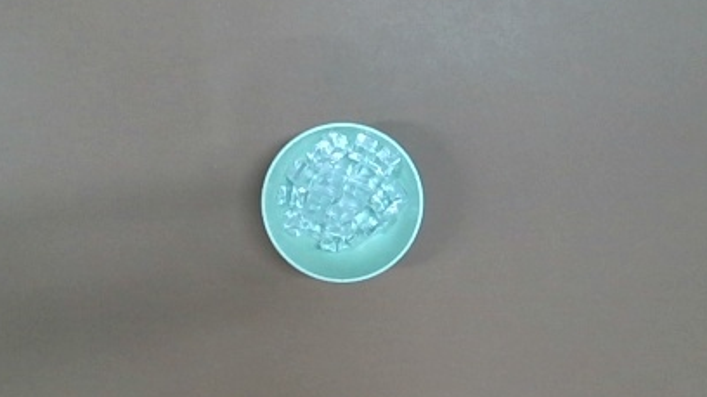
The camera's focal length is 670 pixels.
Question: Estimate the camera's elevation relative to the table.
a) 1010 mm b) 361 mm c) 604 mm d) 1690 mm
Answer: c

